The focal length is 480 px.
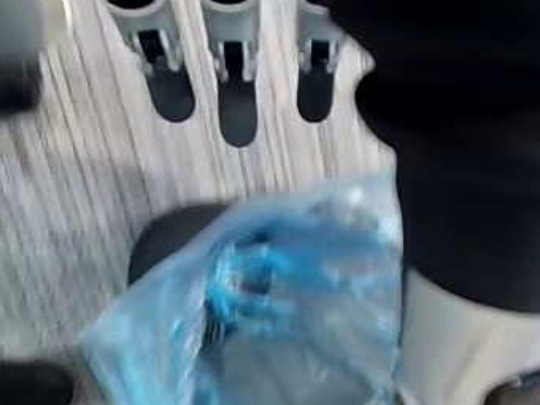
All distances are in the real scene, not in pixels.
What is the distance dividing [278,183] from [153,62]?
0.465 meters

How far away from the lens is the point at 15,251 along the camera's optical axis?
0.509 metres

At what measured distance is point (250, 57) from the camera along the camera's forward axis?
0.163m

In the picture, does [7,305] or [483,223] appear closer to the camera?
[483,223]

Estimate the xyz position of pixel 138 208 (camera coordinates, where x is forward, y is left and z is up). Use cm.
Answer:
(55.2, 14.7, -0.7)

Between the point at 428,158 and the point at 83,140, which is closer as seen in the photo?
the point at 428,158

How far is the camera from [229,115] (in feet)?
0.592

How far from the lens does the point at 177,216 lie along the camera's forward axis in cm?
54.6

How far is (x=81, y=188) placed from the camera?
0.526 m

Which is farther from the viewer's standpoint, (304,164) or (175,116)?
(304,164)

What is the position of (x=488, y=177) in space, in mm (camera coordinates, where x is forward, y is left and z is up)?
(49, -23, 3)

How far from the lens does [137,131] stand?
1.783ft

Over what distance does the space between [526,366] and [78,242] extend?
52.9 cm

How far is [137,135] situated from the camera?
0.544 meters

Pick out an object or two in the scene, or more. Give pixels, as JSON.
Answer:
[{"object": "blue bag", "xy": [293, 302]}]

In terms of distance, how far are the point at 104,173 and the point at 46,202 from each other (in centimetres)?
6.4

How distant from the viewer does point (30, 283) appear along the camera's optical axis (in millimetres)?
518

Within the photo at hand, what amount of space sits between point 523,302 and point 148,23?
0.409 ft
